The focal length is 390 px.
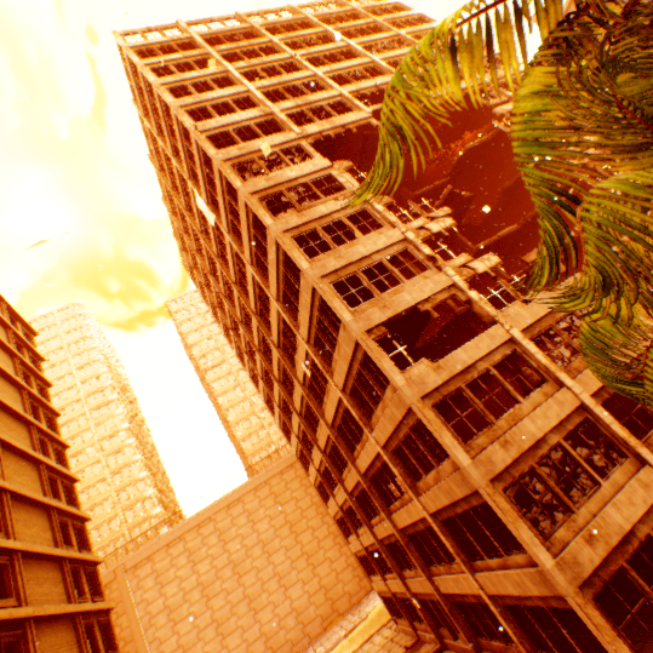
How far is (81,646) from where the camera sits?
2034cm

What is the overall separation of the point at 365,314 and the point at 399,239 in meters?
4.53

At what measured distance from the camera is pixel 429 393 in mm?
13362

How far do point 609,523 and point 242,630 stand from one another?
47197mm

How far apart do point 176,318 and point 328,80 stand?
204 feet

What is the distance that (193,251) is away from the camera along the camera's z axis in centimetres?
3564

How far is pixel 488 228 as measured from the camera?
3123 cm

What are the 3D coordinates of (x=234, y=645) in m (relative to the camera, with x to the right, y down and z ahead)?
(-10.25, 34.83, 44.37)

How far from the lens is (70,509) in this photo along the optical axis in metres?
25.4

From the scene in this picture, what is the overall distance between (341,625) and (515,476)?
41.0m

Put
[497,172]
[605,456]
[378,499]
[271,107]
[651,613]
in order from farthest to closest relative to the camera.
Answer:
[497,172] > [271,107] > [378,499] > [605,456] > [651,613]

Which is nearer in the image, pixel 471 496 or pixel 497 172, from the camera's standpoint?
pixel 471 496

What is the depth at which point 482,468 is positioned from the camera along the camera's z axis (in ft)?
39.6

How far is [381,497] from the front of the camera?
20645 mm

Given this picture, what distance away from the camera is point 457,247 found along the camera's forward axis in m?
30.8

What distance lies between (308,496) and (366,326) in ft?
148

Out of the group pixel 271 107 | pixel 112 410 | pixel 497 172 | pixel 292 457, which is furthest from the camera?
pixel 112 410

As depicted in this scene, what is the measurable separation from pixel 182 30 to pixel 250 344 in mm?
25056

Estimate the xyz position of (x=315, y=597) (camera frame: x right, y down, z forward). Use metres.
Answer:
(-1.43, 31.64, 47.45)

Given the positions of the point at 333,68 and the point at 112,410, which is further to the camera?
the point at 112,410

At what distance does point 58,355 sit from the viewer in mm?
70240

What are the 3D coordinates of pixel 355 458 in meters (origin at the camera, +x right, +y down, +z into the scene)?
(1.51, 7.05, 21.46)

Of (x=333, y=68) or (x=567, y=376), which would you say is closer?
(x=567, y=376)
